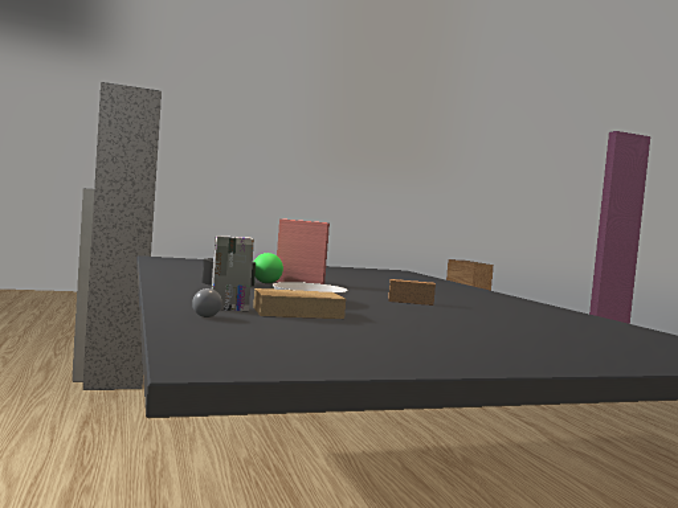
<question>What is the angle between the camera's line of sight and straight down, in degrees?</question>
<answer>Around 87°</answer>
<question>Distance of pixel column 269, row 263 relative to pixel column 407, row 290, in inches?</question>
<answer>Around 11.9 inches</answer>
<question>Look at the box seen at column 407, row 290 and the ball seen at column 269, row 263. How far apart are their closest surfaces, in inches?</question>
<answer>Around 9.7 inches</answer>
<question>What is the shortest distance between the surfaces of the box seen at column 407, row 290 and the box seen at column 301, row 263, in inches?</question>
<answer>Around 7.6 inches</answer>
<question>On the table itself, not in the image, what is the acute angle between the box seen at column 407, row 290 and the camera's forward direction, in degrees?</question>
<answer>Around 88°</answer>
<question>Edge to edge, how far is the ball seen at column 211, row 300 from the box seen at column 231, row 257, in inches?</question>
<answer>Around 1.6 inches</answer>
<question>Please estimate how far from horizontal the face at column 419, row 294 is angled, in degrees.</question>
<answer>Around 90°</answer>
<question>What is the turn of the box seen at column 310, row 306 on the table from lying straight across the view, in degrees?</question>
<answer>Around 16°</answer>
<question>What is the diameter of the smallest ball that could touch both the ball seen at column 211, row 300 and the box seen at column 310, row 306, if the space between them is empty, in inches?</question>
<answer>Around 2.4 inches</answer>
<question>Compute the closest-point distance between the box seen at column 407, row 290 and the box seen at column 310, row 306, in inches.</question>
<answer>Around 8.2 inches</answer>
